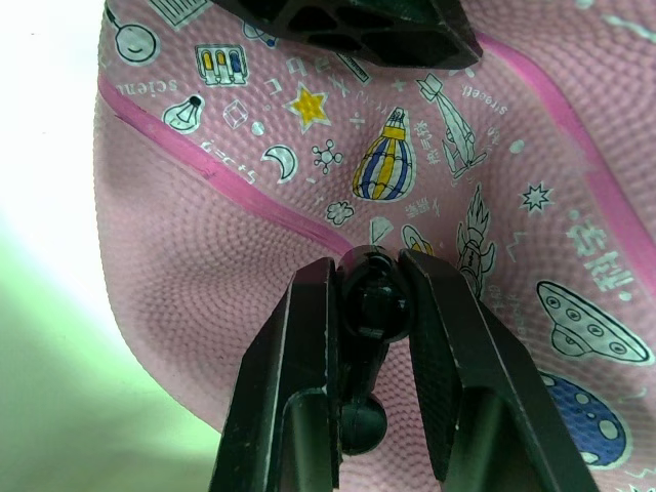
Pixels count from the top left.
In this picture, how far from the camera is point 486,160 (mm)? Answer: 93 mm
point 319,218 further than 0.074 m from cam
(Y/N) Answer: Y
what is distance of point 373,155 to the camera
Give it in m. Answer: 0.110 m
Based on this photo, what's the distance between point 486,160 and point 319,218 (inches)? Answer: 1.8 in
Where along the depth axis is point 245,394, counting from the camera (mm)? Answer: 61 mm
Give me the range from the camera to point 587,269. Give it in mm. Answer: 74 mm
